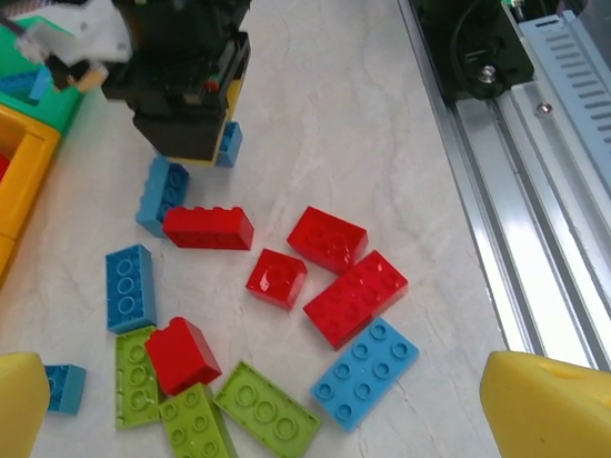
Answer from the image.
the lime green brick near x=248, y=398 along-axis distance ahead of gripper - 5 inches.
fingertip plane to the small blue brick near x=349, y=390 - 5 inches.
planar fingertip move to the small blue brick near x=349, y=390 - Right 2 inches; down 5 inches.
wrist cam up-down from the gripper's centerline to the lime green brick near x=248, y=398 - Down 6 inches.
